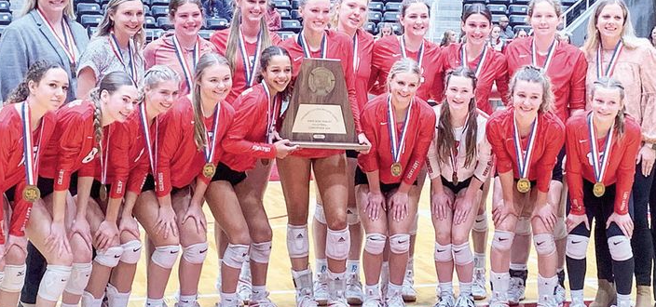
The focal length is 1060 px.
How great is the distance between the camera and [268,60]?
4548 millimetres

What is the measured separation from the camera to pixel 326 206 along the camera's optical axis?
190 inches

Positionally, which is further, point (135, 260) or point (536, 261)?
point (536, 261)

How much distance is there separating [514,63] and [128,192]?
1893mm

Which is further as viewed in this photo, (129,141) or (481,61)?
(481,61)

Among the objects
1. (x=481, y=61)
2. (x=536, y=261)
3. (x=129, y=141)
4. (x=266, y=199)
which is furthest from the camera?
(x=266, y=199)

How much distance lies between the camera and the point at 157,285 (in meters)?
4.52

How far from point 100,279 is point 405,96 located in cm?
150

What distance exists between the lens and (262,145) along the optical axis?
4455 millimetres

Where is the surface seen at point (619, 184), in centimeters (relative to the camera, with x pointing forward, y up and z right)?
(455, -14, 127)

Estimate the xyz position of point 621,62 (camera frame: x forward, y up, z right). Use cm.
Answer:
(472, 41, 132)

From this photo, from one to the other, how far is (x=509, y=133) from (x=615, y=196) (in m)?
0.55

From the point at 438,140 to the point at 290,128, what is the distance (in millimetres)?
702

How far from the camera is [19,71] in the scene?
4.36 m

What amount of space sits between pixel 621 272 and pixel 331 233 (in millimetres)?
1320

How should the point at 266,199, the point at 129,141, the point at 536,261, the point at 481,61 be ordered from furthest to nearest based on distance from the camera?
the point at 266,199
the point at 536,261
the point at 481,61
the point at 129,141

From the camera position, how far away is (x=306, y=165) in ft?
15.7

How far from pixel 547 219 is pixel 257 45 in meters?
1.51

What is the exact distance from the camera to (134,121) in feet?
14.0

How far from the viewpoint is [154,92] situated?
4.25m

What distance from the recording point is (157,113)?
4323 millimetres

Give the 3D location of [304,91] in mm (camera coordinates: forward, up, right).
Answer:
(4574, 267, -102)

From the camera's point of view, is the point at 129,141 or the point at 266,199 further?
the point at 266,199
